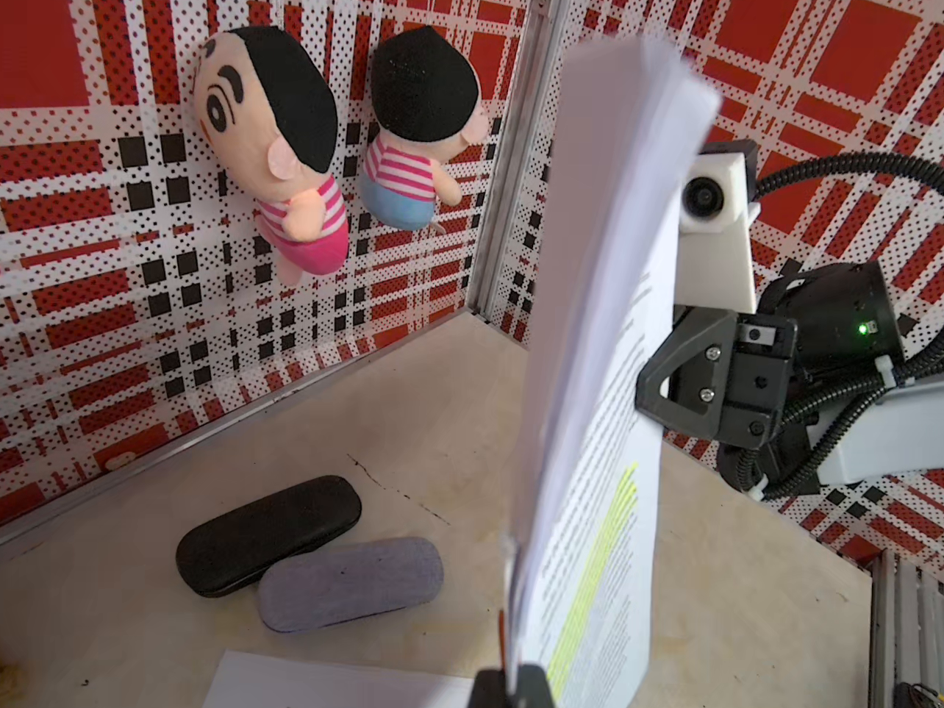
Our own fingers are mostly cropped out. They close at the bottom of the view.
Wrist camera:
Tell me how far into the scene the grey case at (333, 585) sits, measured from the camera. Use a full sentence. -> The z-distance from the camera to the grey case at (333, 585) is 43.0 centimeters.
How far does the TCP still need to travel forward to reach the level of the black case at (279, 526)? Use a full sentence. -> The remaining forward travel before the fingers are even with the black case at (279, 526) is 30.3 centimeters.
The black case at (279, 526) sideways from the fingers: how far? Use a full sentence. -> Measured left/right from the fingertips, the black case at (279, 526) sits 20.9 centimeters to the left.
How far left or right of the fingertips is the grey case at (333, 585)? Use a full sentence. -> The horizontal offset in the image from the tool tip to the grey case at (333, 585) is 14.9 centimeters to the left.
